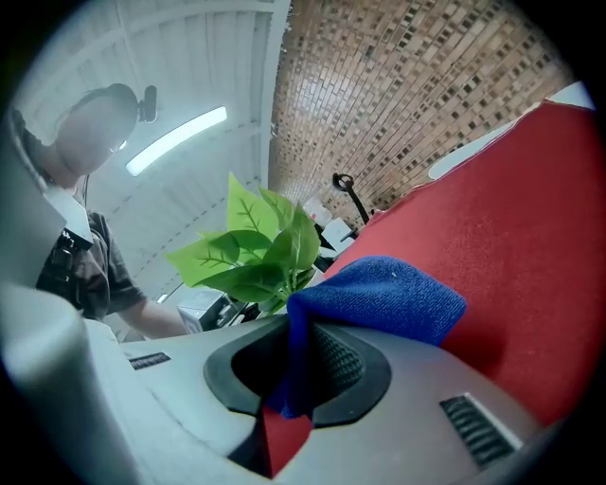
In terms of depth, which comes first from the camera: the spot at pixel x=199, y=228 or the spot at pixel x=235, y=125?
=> The spot at pixel x=235, y=125
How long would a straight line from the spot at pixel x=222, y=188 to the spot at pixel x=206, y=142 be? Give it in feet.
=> 4.9 feet
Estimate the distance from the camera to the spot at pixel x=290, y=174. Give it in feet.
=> 9.5 feet
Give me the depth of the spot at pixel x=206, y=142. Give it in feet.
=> 6.9 feet
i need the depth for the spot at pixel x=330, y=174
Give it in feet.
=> 6.9 feet
